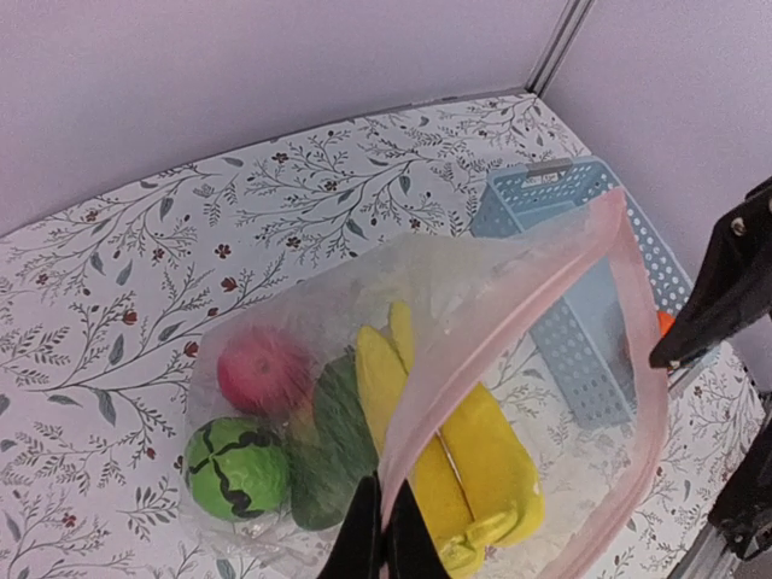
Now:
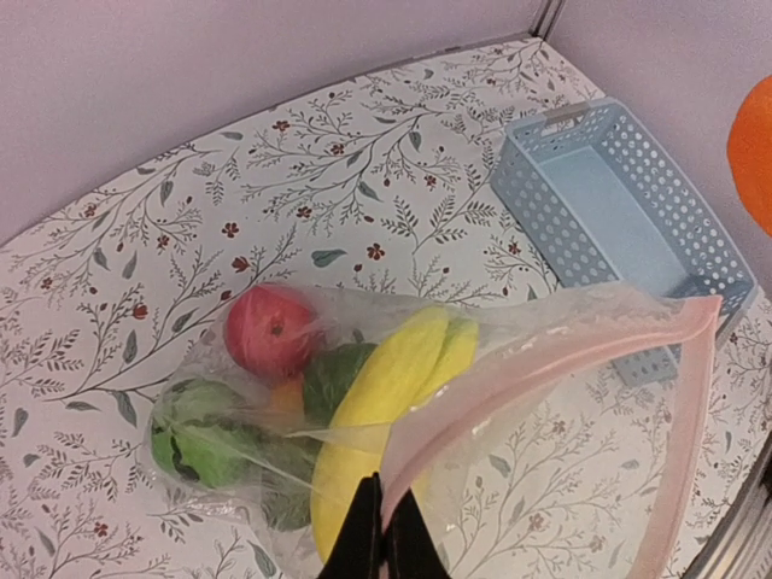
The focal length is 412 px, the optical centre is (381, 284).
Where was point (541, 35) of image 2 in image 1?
[535, 91]
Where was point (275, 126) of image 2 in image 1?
[275, 157]
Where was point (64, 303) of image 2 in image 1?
[57, 300]
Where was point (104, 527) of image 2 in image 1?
[72, 518]
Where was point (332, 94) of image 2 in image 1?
[331, 132]
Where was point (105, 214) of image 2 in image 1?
[106, 221]
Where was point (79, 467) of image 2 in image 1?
[54, 458]
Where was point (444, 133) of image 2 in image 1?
[432, 179]
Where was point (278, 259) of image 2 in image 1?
[264, 284]
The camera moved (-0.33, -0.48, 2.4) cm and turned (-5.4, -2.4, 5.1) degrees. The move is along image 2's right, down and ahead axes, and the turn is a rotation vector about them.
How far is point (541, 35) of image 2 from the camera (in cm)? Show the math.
Match in image 1: (535, 91)
Lens distortion: too large to triangulate
Estimated depth ≈ 62.8 cm
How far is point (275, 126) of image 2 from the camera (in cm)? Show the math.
Match in image 1: (275, 157)
Lens distortion: too large to triangulate
Estimated depth ≈ 43.8 cm
